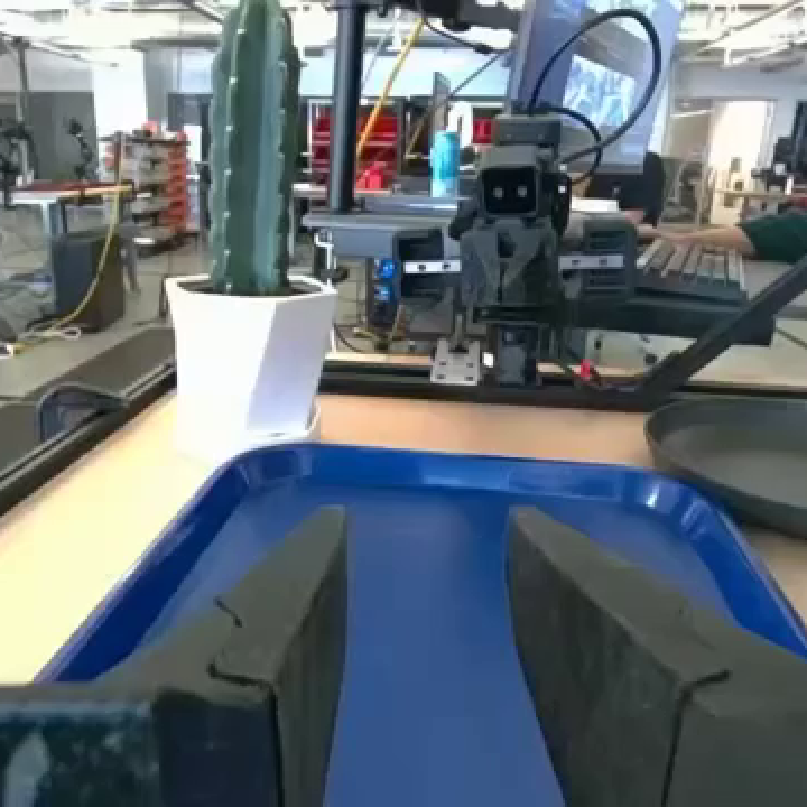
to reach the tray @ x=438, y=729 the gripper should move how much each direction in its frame Right: 0.023 meters / down: 0.193 meters / forward: 0.163 meters.
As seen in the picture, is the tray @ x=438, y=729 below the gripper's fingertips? Yes.
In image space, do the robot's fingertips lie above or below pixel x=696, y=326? Below.
